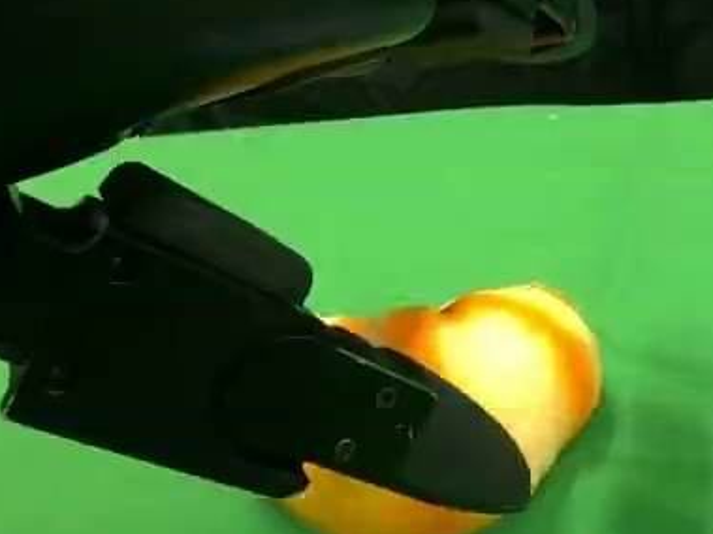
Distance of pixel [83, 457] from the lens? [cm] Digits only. 27.1
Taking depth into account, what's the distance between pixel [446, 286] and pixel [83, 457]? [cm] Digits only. 15.1
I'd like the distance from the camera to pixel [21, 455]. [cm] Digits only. 28.2
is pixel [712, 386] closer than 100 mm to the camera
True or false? False
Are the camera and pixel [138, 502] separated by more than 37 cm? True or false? False
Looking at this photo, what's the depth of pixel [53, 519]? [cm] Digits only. 24.5
